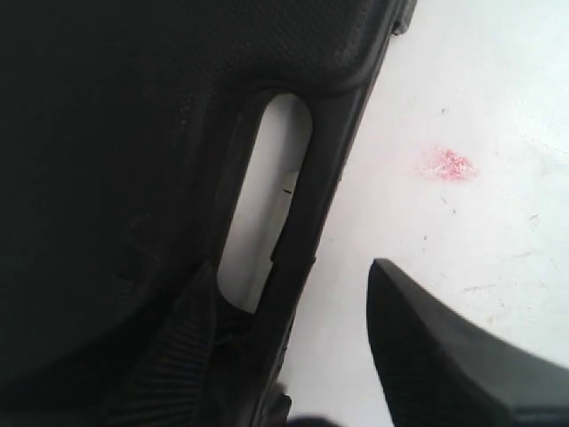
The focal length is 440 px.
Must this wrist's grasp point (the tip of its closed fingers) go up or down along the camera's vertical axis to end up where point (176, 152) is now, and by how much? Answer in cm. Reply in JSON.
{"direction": "up", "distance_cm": 4.7}

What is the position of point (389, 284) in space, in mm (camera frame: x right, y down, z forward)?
(24, 20, 100)

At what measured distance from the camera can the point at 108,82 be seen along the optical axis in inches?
5.61

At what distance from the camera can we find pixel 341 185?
19.0 cm

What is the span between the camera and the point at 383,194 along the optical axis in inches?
7.36

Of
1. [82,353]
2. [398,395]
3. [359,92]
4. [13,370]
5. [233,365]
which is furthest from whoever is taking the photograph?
[13,370]

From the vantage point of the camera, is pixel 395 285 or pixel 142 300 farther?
pixel 142 300

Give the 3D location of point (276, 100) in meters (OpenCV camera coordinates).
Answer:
(-0.003, -0.041, 0.190)

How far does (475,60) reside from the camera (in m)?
0.172

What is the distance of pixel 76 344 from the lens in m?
0.161

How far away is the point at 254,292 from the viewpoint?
0.206 m

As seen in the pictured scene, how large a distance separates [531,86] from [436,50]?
1.51 inches

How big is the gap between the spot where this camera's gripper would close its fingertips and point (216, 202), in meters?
0.047

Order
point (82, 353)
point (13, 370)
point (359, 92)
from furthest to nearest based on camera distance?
point (13, 370), point (359, 92), point (82, 353)

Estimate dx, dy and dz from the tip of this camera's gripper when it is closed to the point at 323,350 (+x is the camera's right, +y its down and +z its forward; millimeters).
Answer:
(17, 38, 83)

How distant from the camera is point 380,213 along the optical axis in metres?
0.188

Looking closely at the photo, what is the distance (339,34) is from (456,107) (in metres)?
0.075

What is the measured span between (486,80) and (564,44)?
29 mm

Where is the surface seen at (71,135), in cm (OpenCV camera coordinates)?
(-7.2, -2.0, 14.9)

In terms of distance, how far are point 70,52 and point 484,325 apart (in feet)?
0.622

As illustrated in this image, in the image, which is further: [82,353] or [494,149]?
[494,149]

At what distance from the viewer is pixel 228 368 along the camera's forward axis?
147 mm

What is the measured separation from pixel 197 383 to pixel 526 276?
14.1 centimetres

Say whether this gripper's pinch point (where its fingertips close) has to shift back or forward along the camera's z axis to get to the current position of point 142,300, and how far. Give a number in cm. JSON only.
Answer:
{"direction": "forward", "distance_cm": 3.0}

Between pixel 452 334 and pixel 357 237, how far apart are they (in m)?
0.114

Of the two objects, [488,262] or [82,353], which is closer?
[82,353]

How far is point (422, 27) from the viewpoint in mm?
175
